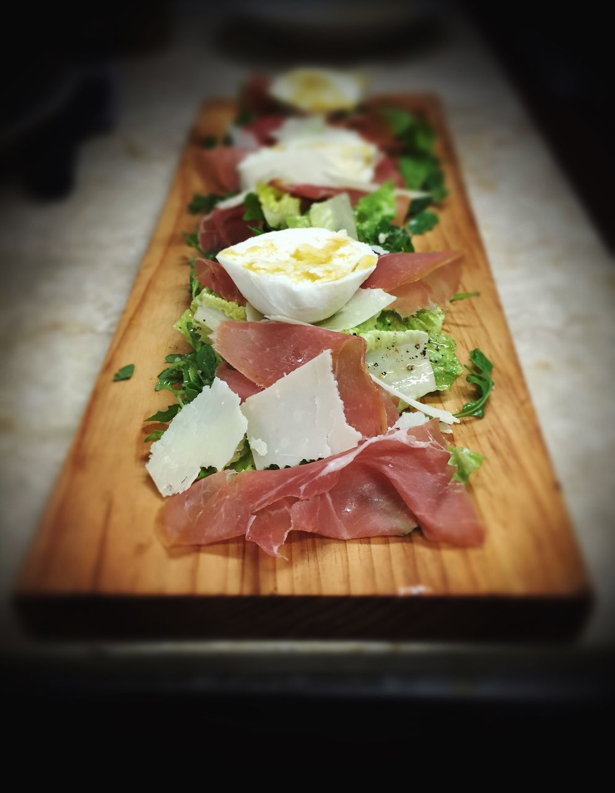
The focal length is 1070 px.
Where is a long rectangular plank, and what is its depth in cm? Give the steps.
Position in the image: (319, 575)
Edges: (57, 487), (560, 495)
Apparent size = √((560 - 57)² + (495 - 487)²) = 503 px
Actual size ≈ 18.3 cm
Distance = focal length × actual size / apparent size = 1070 × 18.3 / 503 = 38.9 cm
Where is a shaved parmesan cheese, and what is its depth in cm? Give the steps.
Position in the image: (300, 418)
Edges: (254, 456), (336, 386)
Apparent size = √((336 - 254)² + (456 - 386)²) = 108 px
Actual size ≈ 4.2 cm
Distance = focal length × actual size / apparent size = 1070 × 4.2 / 108 = 41.6 cm
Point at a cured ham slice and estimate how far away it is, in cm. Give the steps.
Position in the image: (333, 498)
Edges: (161, 515), (461, 486)
Apparent size = √((461 - 161)² + (515 - 486)²) = 301 px
Actual size ≈ 11.3 cm
Distance = focal length × actual size / apparent size = 1070 × 11.3 / 301 = 40.2 cm
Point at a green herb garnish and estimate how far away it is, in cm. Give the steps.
Position in the image: (480, 384)
Edges: (474, 415), (482, 352)
Apparent size = √((482 - 474)² + (415 - 352)²) = 64 px
Actual size ≈ 2.7 cm
Distance = focal length × actual size / apparent size = 1070 × 2.7 / 64 = 45.1 cm
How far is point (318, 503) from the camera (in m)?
0.403
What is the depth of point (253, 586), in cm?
37.8
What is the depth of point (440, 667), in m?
0.376
